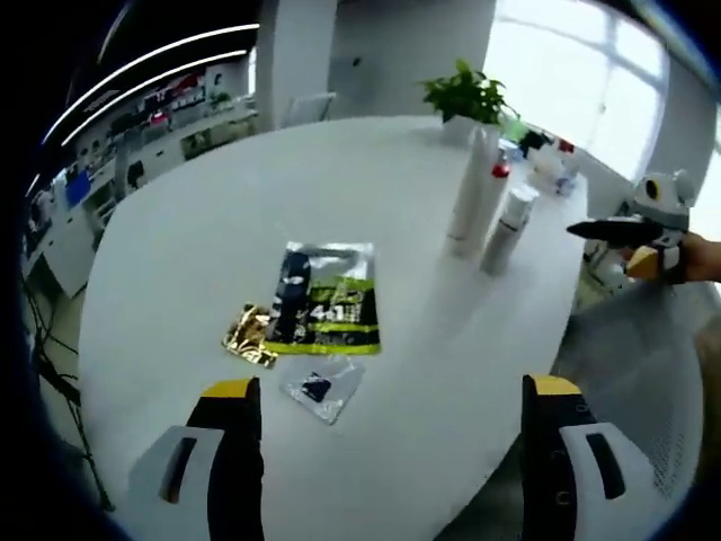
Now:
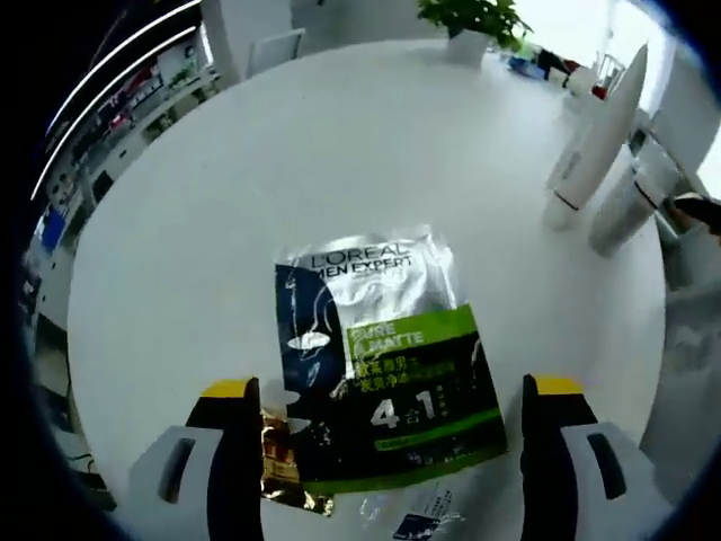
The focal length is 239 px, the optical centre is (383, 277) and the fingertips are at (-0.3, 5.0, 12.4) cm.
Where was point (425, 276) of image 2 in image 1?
[358, 263]
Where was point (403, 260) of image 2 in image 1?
[350, 255]
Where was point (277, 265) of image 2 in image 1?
[287, 249]
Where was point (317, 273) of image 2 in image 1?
[306, 255]
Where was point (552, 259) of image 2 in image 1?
[440, 269]
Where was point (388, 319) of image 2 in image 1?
[333, 276]
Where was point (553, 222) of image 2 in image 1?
[448, 250]
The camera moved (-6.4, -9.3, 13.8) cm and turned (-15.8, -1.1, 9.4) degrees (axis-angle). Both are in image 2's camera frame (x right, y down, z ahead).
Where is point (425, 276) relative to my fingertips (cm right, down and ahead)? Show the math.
Match in image 1: (358, 263)
Lens distortion: small
Without the rotation = (358, 263) rotated by (15.8, 1.1, -9.4) degrees = (354, 199)
Disparity in y = 199 - 276 = -77 px
Pixels from centre = 199 - 277 = -78 px
Depth = (focal length · move down - pixels from centre · move ahead) / disparity = (239 · (-9.3) - (-78) · 13.8) / (-77) = (-2222.7 - (-1076.4)) / (-77) = -1146.3 / (-77) = 14.9 cm
Right of the camera = (x - centre x) · depth / focal length = (425 - 383) · 14.9 / 239 = 2.6 cm
Down from the camera = (y - centre y) · depth / focal length = (276 - 277) · 14.9 / 239 = -0.1 cm
From the fingertips = (right, down, depth) - fingertips = (2.6, -0.1, 14.9) - (-0.3, 5.0, 12.4) = (2.9, -5.1, 2.5) cm
Would the fingertips close on that exact spot? no
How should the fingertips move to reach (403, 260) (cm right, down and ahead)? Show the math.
Match in image 1: (350, 255)
Lens distortion: small
Without the rotation = (350, 255) rotated by (15.8, 1.1, -9.4) degrees = (344, 191)
Disparity in y = 191 - 260 = -69 px
Pixels from centre = 191 - 277 = -86 px
Depth = (focal length · move down - pixels from centre · move ahead) / disparity = (239 · (-9.3) - (-86) · 13.8) / (-69) = (-2222.7 - (-1186.8)) / (-69) = -1035.9 / (-69) = 15.0 cm
Right of the camera = (x - centre x) · depth / focal length = (403 - 383) · 15.0 / 239 = 1.3 cm
Down from the camera = (y - centre y) · depth / focal length = (260 - 277) · 15.0 / 239 = -1.1 cm
From the fingertips = (right, down, depth) - fingertips = (1.3, -1.1, 15.0) - (-0.3, 5.0, 12.4) = (1.6, -6.1, 2.6) cm
Would the fingertips close on that exact spot? no
